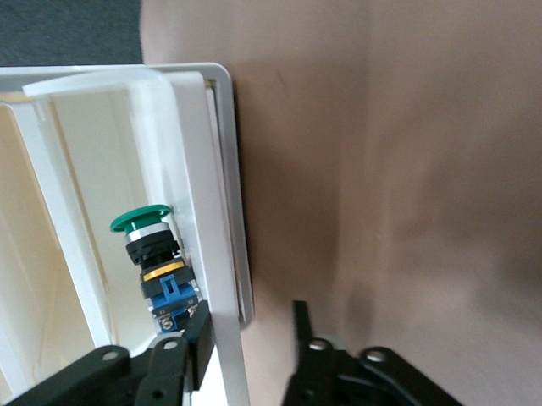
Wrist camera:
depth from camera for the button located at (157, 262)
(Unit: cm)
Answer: ~20.2 cm
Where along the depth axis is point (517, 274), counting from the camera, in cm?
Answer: ~11.6 cm
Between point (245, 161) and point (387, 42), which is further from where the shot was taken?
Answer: point (245, 161)
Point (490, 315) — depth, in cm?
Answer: ~12.8 cm
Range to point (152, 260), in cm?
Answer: ~20.3 cm
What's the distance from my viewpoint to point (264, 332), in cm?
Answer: ~35.8 cm
